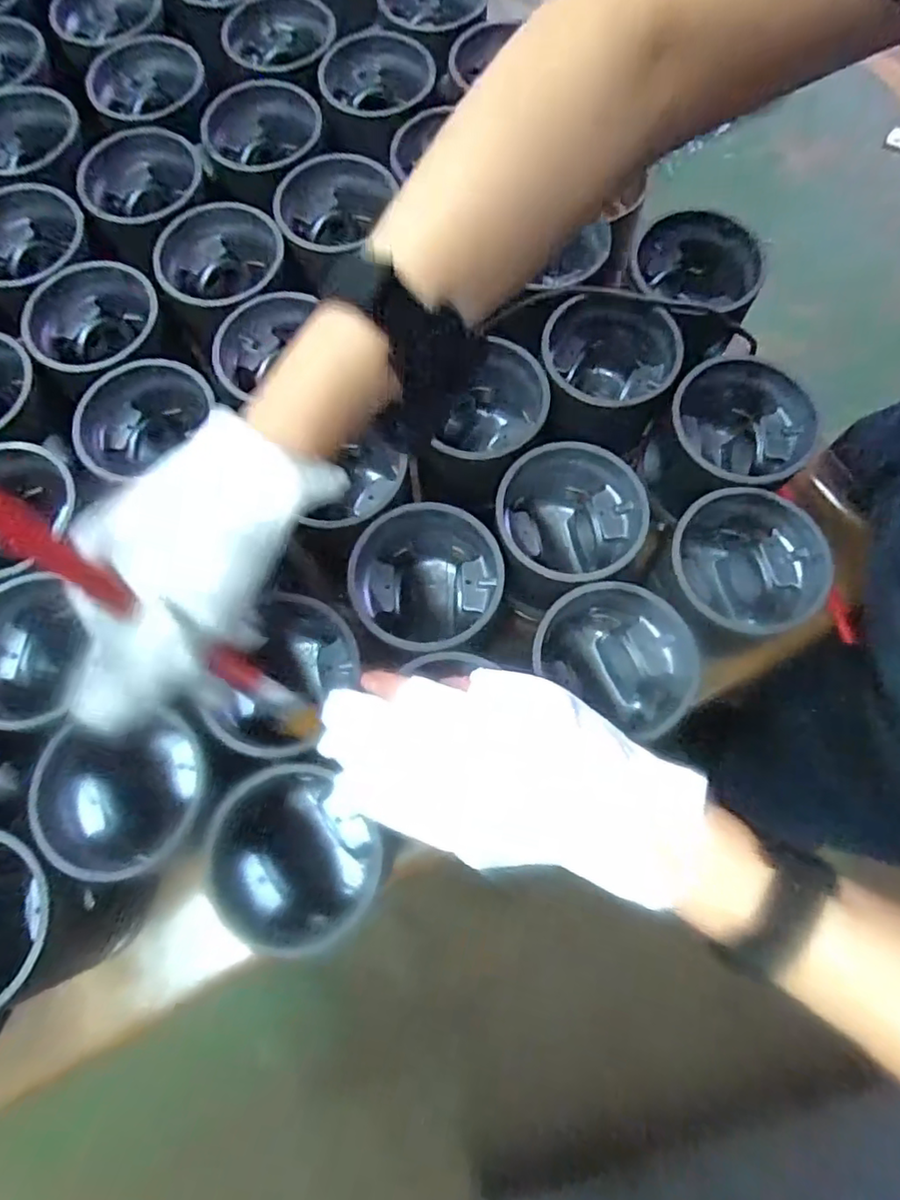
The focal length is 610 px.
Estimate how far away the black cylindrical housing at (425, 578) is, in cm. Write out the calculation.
Opposite edges: (347, 578), (504, 578)
Real size ~ 10.0 cm
Size in the image = 504 - 347 = 157 px
Distance from the camera = focal length * real size / size in the image = 610 * 10.0 / 157 = 38.9 cm
